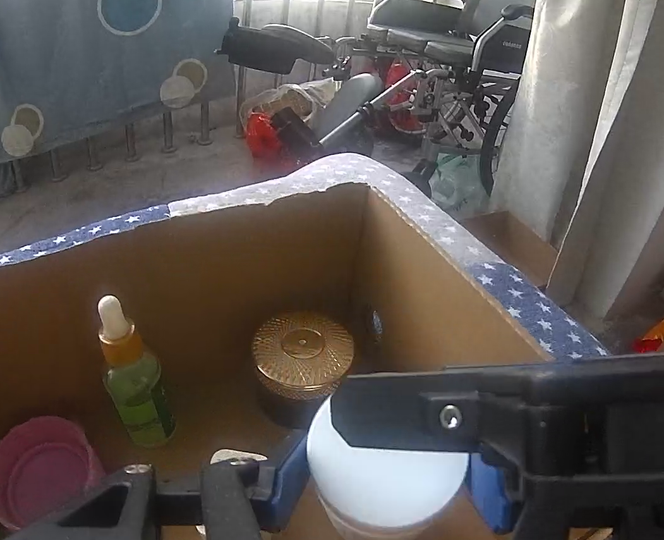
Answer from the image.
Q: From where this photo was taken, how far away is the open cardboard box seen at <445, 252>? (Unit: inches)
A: The camera sees the open cardboard box seen at <445, 252> at a depth of 9 in.
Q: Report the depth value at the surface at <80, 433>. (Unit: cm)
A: The depth of the surface at <80, 433> is 21 cm.
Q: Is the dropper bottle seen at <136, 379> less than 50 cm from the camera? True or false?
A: true
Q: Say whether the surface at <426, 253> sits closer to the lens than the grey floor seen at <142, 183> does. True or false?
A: true
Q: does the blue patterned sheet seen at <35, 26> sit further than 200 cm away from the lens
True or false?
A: false
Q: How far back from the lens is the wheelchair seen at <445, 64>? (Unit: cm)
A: In camera coordinates, the wheelchair seen at <445, 64> has a depth of 119 cm.
